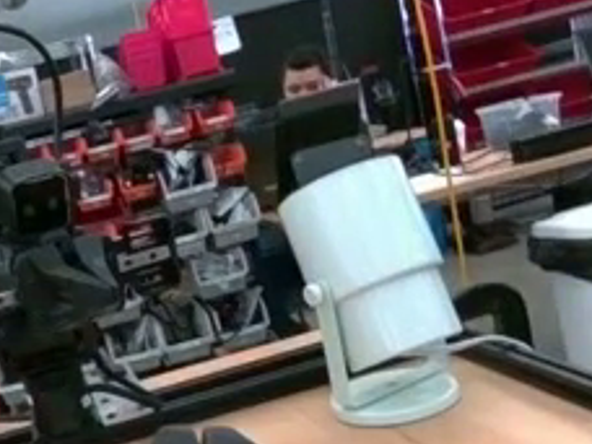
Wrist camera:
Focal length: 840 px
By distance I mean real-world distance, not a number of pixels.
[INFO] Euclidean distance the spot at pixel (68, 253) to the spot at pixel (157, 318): 158.5cm
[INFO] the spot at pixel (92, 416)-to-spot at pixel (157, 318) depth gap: 143.5cm
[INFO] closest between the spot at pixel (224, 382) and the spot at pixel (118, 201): the spot at pixel (224, 382)
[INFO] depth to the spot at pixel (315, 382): 74.6cm
